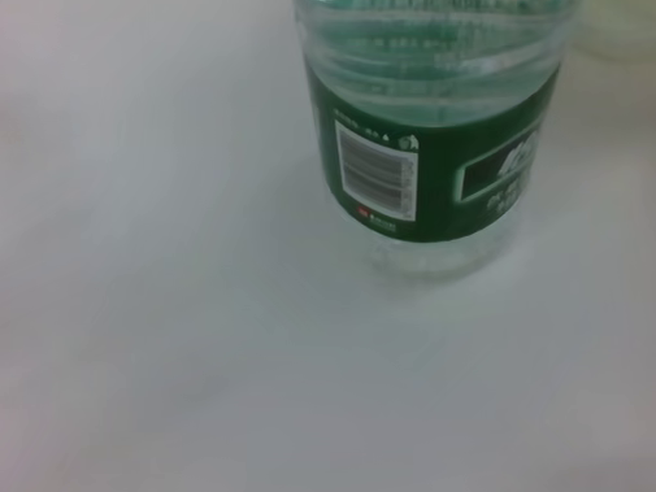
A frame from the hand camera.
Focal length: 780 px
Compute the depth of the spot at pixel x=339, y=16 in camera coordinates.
It's roughly 14.9 cm from the lens.
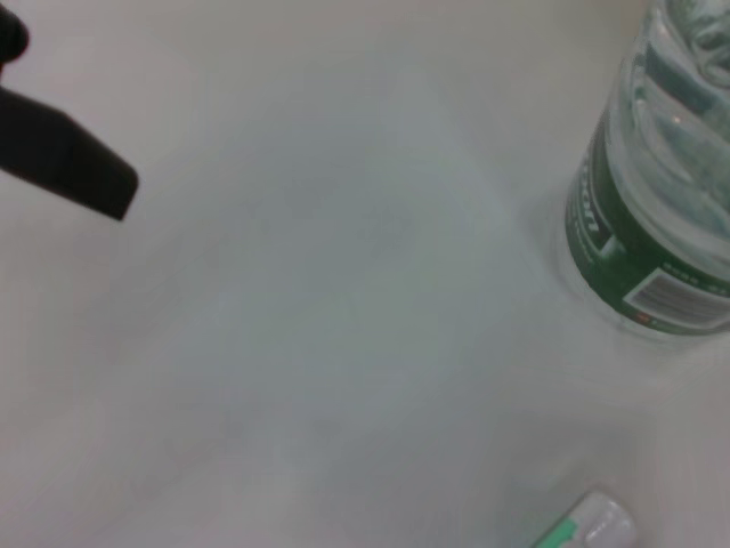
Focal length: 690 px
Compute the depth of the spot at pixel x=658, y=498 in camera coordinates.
It's roughly 18.7 cm from the lens.
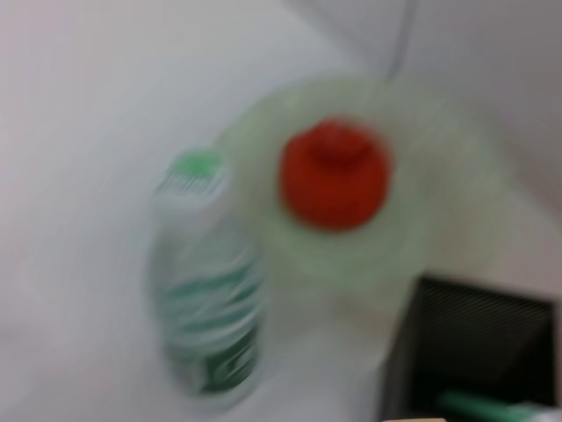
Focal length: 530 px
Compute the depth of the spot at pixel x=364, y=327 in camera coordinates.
It's roughly 35.2 cm from the lens.
